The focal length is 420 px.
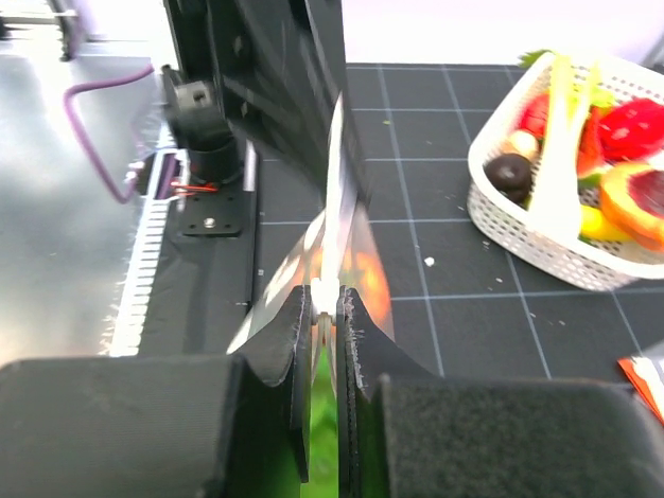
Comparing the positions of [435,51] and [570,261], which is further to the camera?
[435,51]

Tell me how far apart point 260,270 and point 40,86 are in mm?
462

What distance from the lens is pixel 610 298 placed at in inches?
18.07

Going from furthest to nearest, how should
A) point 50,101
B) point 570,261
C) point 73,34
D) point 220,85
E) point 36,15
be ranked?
point 36,15
point 73,34
point 50,101
point 570,261
point 220,85

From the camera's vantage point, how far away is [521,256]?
0.470 metres

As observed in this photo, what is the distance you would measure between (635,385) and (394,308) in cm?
24.6

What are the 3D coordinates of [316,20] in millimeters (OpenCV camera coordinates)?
(-6, -84, 152)

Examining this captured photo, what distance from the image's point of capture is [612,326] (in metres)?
0.440

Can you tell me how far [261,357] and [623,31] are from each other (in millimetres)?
898

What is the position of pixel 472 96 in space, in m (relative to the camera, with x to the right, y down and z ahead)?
(0.218, -0.237, 0.642)

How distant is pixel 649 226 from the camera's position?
1.222ft

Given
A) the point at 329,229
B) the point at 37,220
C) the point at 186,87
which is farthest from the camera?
the point at 37,220

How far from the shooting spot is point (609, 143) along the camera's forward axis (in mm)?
546

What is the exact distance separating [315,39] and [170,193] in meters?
0.402

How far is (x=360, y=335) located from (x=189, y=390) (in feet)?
0.232

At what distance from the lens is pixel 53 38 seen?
670 millimetres

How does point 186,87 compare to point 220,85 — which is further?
point 186,87

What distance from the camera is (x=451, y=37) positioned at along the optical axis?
69.1cm

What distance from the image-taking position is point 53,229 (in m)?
0.470

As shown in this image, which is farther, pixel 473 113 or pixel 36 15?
pixel 36 15

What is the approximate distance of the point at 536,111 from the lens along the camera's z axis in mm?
541

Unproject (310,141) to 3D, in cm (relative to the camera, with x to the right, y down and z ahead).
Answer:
(-0.9, -4.4, 17.1)

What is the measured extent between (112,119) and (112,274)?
0.256m
